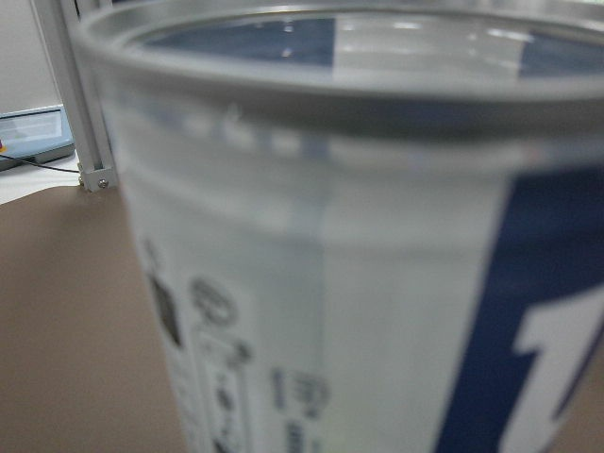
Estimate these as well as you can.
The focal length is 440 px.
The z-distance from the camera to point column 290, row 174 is 125 millimeters.
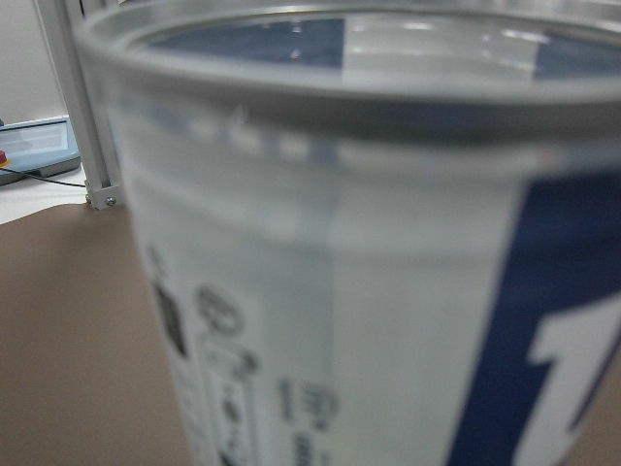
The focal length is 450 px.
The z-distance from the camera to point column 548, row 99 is 149 millimeters.
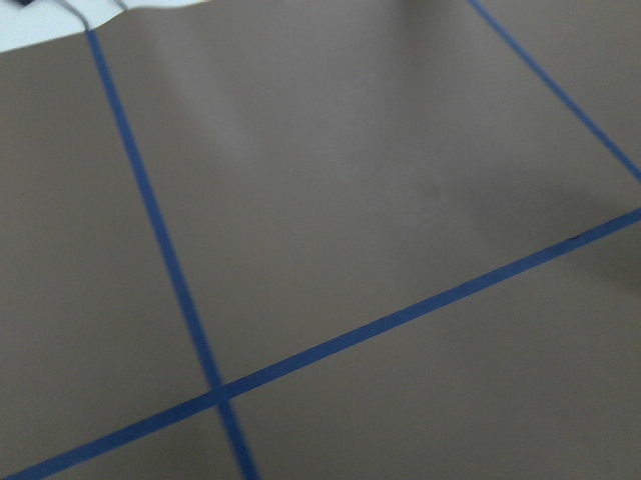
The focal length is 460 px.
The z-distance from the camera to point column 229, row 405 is 313 millimeters.
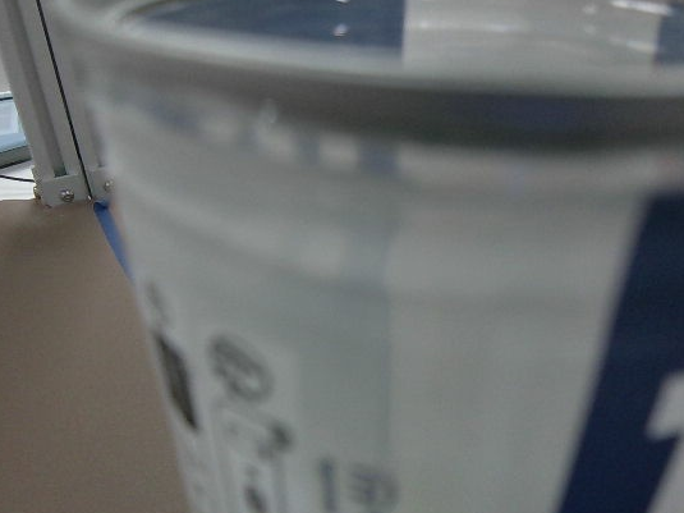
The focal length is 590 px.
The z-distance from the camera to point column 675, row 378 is 176 millimeters.
